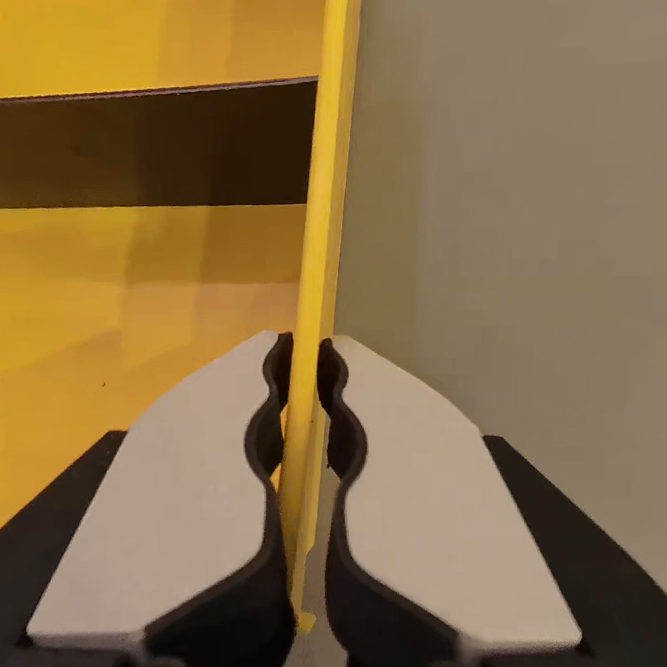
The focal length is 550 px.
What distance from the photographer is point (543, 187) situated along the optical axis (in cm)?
22.2

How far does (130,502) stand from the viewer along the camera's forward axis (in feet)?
0.250

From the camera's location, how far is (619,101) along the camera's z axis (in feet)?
0.746

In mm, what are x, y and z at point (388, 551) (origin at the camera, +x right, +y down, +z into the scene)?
(7, 29, 71)

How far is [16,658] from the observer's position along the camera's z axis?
56 mm

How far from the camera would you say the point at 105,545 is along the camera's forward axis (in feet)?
0.228

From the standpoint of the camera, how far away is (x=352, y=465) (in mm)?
93

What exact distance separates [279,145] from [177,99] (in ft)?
0.117

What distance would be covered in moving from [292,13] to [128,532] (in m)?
0.251

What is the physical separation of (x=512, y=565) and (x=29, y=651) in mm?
59

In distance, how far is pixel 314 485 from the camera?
16.6 centimetres

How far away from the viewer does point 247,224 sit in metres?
0.229

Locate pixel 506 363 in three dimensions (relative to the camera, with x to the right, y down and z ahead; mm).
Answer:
(62, 12, 204)

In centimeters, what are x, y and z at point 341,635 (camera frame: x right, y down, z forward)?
(0.1, 4.3, 7.5)

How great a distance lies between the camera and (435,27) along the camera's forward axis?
251 mm
